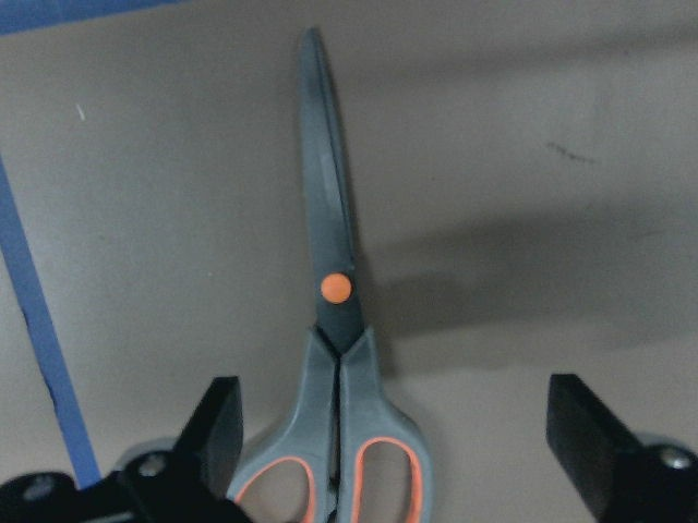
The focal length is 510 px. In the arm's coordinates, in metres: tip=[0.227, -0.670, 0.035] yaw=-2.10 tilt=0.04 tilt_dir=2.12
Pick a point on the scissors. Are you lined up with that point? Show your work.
Scissors: at (337, 328)
Spot straight below the gripper: (393, 356)
Gap right in the image ~ -0.019 m
Gap up in the image ~ 0.013 m
Image right, in the arm's axes = (cos(yaw), sin(yaw)) = (cos(-2.10), sin(-2.10)) = (-0.505, -0.863)
Image up, in the arm's axes = (-sin(yaw), cos(yaw)) = (0.863, -0.505)
Move = gap right * image right + gap up * image up = -0.019 * (-0.505, -0.863) + 0.013 * (0.863, -0.505) = (0.021, 0.010) m
Target = tip + move = (0.227, -0.670) + (0.021, 0.010) = (0.248, -0.660) m
Distance to move = sqrt(0.021**2 + 0.010**2) = 0.023 m
Lined up (within 0.02 m)? 0.023 >= 0.02, so no
